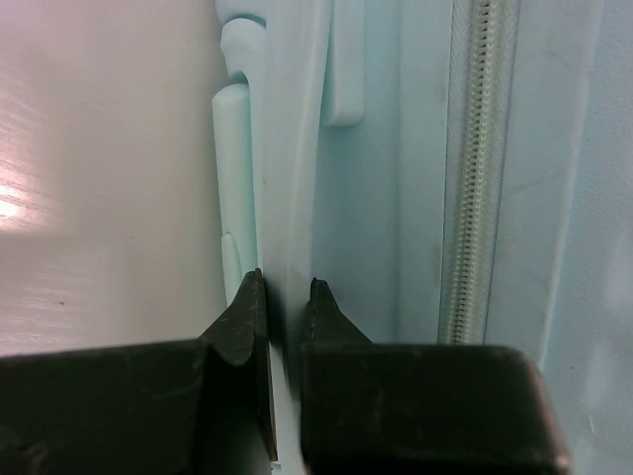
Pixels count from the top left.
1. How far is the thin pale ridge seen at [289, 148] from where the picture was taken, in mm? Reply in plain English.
The camera sees the thin pale ridge seen at [289, 148] at a depth of 117 mm.
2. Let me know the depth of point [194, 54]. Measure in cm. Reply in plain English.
Looking through the camera, point [194, 54] is about 16.6 cm away.
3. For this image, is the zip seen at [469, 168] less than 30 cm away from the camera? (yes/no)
yes
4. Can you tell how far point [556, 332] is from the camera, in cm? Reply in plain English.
The distance between the lens and point [556, 332] is 15.3 cm.
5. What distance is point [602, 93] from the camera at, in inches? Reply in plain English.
From the lens, point [602, 93] is about 4.8 in away.
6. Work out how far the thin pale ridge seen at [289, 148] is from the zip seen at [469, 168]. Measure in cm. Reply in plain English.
The thin pale ridge seen at [289, 148] and the zip seen at [469, 168] are 6.6 cm apart.
